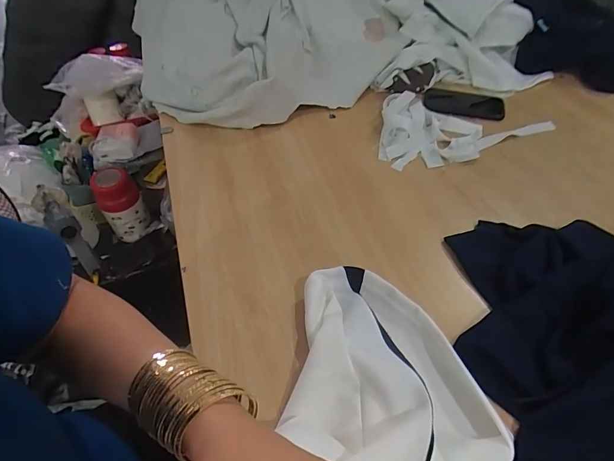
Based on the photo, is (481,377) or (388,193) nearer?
(481,377)

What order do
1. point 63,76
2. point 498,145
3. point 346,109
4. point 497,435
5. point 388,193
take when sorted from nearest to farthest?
point 497,435
point 388,193
point 498,145
point 346,109
point 63,76

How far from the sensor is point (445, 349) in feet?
1.289

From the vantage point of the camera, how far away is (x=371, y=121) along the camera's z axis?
27.82 inches

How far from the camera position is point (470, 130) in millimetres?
664

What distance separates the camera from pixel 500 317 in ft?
1.365

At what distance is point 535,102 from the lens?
0.732m

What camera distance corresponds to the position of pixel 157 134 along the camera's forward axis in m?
1.131

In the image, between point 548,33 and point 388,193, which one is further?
point 548,33

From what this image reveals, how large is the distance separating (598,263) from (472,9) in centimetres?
55.8

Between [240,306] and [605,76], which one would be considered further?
[605,76]

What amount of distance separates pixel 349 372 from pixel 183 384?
0.617 ft

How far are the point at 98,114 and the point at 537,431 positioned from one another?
1.311m

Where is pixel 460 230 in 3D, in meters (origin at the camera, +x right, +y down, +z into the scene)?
(0.217, 0.000, 0.519)

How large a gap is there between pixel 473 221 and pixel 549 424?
0.888 feet

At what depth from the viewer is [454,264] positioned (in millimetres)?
490

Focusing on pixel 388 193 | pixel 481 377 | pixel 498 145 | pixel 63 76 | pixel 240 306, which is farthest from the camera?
pixel 63 76

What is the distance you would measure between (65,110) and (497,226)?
127.7cm

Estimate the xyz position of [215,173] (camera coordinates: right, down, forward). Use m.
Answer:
(-0.161, -0.101, 0.644)

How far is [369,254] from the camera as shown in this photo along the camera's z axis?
20.30 inches

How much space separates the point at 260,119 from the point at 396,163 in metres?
0.265

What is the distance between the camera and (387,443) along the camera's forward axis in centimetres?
29.4

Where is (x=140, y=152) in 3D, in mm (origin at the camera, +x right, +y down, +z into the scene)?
(-451, -211, 989)
